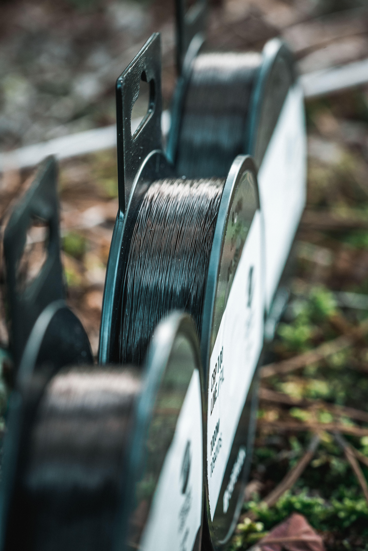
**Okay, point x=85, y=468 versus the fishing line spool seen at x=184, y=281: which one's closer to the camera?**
point x=85, y=468

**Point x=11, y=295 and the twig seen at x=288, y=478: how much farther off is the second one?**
81 millimetres

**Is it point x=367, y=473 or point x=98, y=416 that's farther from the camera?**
point x=367, y=473

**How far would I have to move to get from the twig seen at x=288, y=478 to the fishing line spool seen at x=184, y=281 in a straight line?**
97 millimetres

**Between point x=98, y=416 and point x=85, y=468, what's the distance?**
11 millimetres

